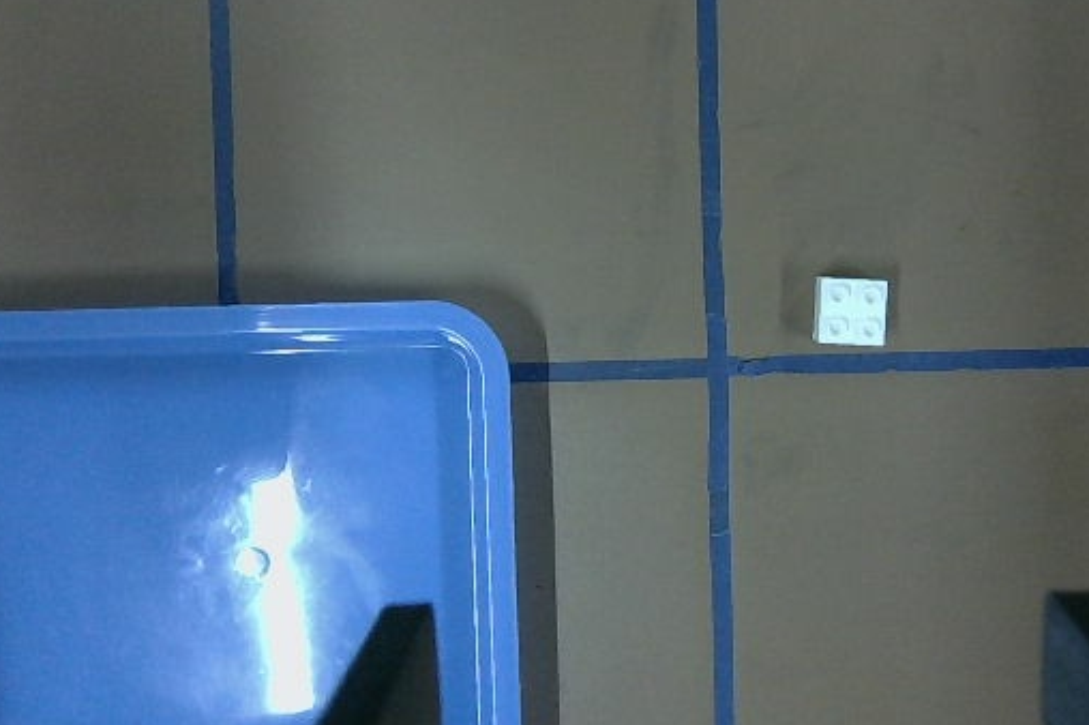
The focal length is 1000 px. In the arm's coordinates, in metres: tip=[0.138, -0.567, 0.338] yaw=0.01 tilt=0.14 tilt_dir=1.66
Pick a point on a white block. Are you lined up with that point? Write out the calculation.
White block: pixel (854, 305)
Going straight down, the gripper lands at: (696, 395)
Error right in the picture ≈ 0.075 m
Error up in the picture ≈ 0.044 m
Picture right, in the arm's axes = (cos(yaw), sin(yaw)) = (cos(0.01), sin(0.01)) = (1.000, 0.010)
Picture up, in the arm's axes = (-sin(yaw), cos(yaw)) = (-0.010, 1.000)
Move = error right · picture right + error up · picture up = 0.075 · (1.000, 0.010) + 0.044 · (-0.010, 1.000) = (0.075, 0.045) m
New position = tip + move = (0.138, -0.567) + (0.075, 0.045) = (0.213, -0.522) m
Length of the move = √(0.075² + 0.045²) = 0.087 m
Lined up (within 0.02 m)? 0.087 ≥ 0.02, so no
